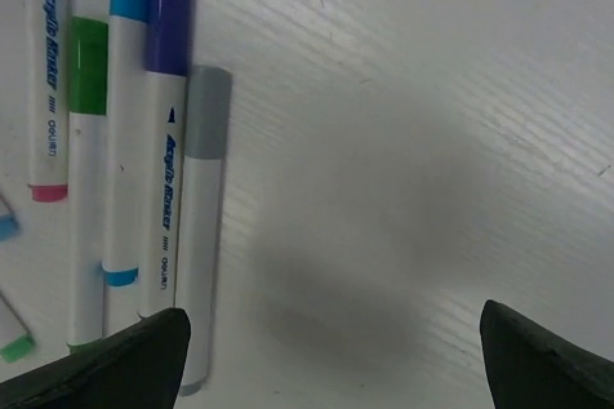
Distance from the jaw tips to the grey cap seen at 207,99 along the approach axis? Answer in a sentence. Depth-wise, along the approach, the grey cap seen at 207,99 lies in front of the fingers by 7.2 cm.
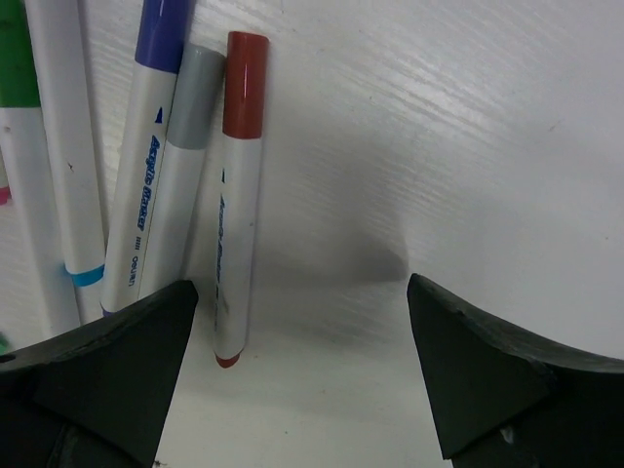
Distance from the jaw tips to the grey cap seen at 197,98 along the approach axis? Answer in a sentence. Depth-wise, along the approach, the grey cap seen at 197,98 lies in front of the fingers by 3.0 cm.
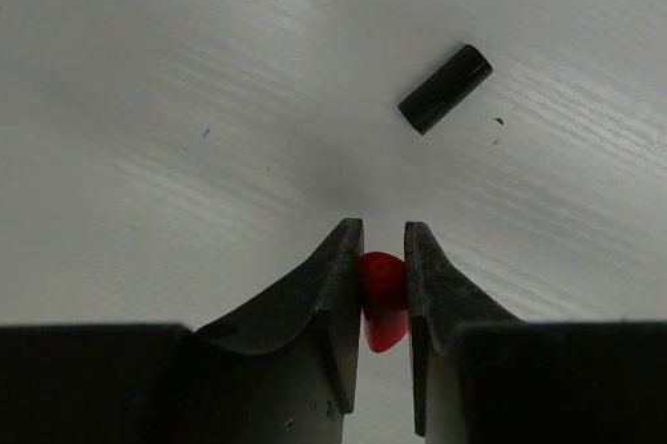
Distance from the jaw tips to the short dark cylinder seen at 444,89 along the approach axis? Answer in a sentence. Depth-wise, along the approach, the short dark cylinder seen at 444,89 lies in front of the fingers by 3.8 cm.
